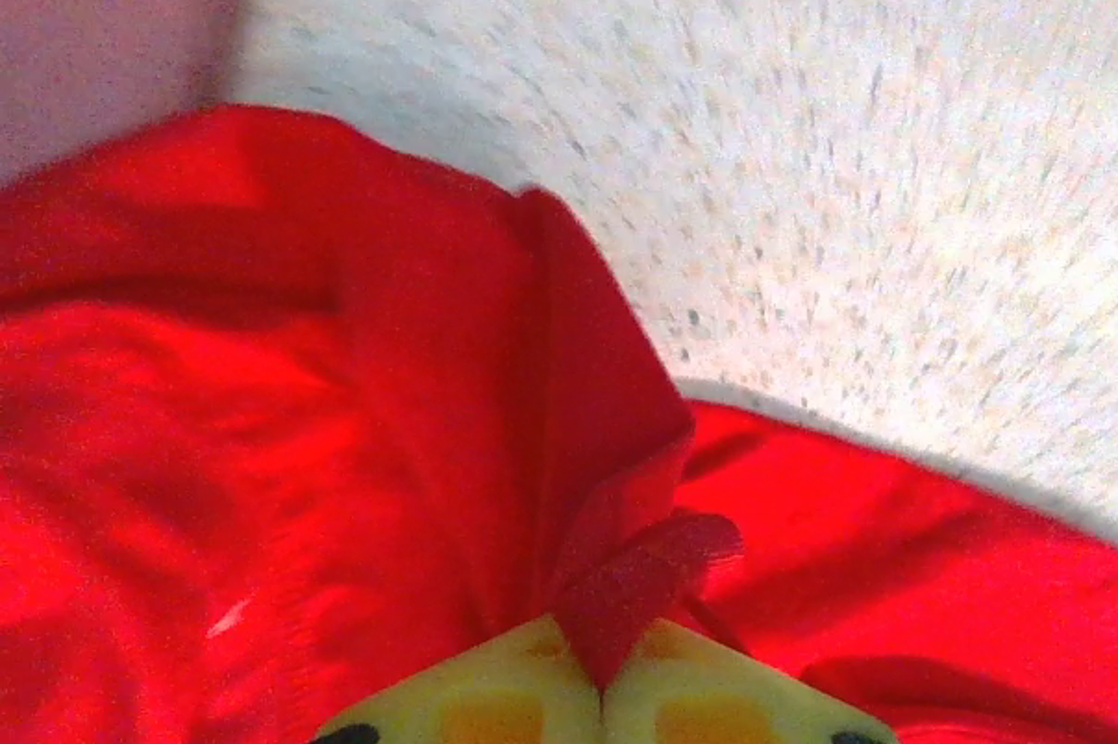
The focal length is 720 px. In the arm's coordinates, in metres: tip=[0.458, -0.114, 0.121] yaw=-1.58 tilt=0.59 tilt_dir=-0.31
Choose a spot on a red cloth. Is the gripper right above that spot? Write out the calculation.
Red cloth: pixel (343, 417)
Spot straight below the gripper: (532, 554)
Gap right in the picture ≈ -0.049 m
Gap up in the picture ≈ 0.036 m
Picture right, in the arm's axes = (cos(yaw), sin(yaw)) = (cos(-1.58), sin(-1.58)) = (-0.009, -1.000)
Picture up, in the arm's axes = (-sin(yaw), cos(yaw)) = (1.000, -0.009)
Move = gap right × picture right + gap up × picture up = -0.049 × (-0.009, -1.000) + 0.036 × (1.000, -0.009) = (0.036, 0.049) m
Goal = tip + move = (0.458, -0.114) + (0.036, 0.049) = (0.494, -0.065) m
Length of the move = √(0.036² + 0.049²) = 0.061 m
Lined up (within 0.02 m)? 0.061 ≥ 0.02, so no
